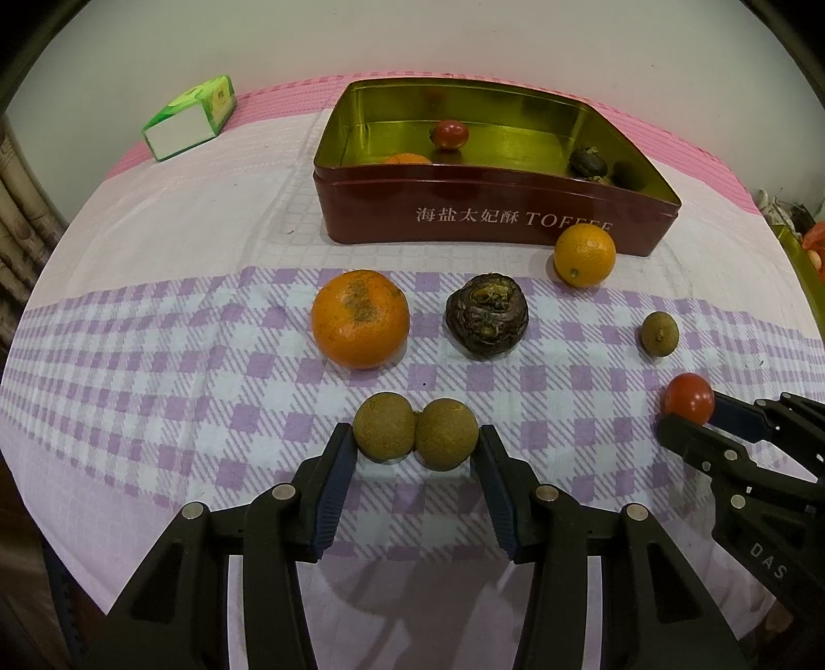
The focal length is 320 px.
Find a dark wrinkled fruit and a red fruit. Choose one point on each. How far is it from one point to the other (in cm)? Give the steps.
Dark wrinkled fruit: pixel (485, 315), depth ≈ 13.0 cm
Red fruit: pixel (448, 136), depth ≈ 20.5 cm
Difference across the image ≈ 15.0 cm
Depth difference = 20.5 - 13.0 = 7.5 cm
Distance = sqrt(difference across the image^2 + depth difference^2) = sqrt(15.0^2 + 7.5^2) = 16.8 cm
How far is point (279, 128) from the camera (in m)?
0.255
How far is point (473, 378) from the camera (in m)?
0.139
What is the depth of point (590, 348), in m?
0.146
